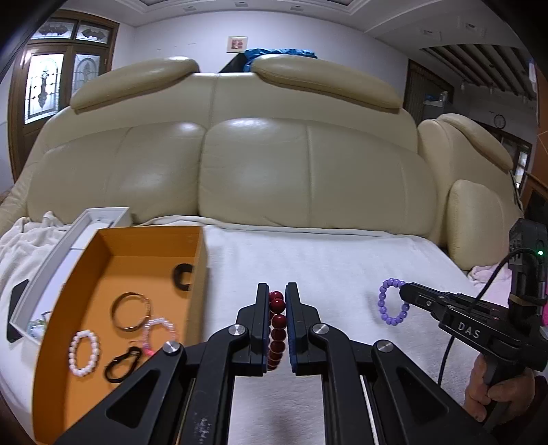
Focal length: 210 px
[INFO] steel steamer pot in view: nope
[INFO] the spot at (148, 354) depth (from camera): 17.9 cm
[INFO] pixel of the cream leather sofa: (274, 164)
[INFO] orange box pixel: (116, 260)
